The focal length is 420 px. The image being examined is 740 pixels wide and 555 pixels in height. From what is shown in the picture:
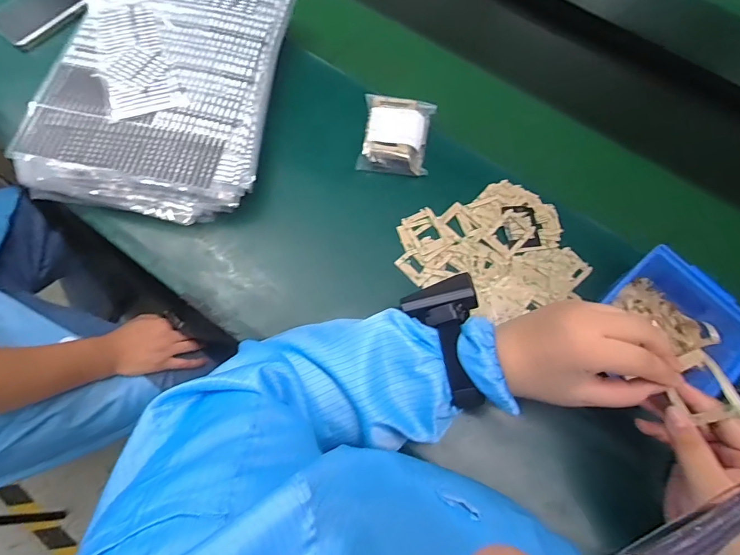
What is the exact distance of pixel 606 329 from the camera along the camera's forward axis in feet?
1.014

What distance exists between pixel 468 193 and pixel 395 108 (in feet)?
0.458

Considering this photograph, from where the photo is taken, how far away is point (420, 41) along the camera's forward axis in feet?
2.048

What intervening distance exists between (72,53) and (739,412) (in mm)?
734

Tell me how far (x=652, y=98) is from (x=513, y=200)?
1.313ft

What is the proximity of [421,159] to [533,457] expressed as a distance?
0.352 meters

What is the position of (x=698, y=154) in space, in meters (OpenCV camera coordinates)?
(0.543, -0.204, 0.695)

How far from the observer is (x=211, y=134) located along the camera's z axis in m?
0.467

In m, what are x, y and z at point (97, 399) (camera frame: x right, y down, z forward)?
(-0.388, 0.175, 0.602)

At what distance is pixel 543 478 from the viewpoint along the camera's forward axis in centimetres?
40.7

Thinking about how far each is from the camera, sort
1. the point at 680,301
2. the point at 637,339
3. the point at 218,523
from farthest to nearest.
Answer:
the point at 680,301
the point at 637,339
the point at 218,523

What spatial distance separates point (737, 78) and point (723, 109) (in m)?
0.218

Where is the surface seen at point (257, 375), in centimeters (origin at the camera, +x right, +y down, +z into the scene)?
(-8.6, 7.5, 32.2)

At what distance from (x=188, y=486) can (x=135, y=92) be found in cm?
43.8

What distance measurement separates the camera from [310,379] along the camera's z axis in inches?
14.09

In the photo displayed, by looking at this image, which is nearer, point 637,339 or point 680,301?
point 637,339

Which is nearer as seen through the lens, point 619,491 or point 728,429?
point 728,429

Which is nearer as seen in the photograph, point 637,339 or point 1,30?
point 637,339

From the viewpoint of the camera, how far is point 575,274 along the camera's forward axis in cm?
48.2

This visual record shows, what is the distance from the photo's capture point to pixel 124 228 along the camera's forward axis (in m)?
0.479

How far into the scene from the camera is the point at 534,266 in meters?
0.477

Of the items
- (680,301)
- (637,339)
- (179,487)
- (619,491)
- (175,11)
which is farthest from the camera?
(175,11)

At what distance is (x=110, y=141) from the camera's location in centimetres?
45.6
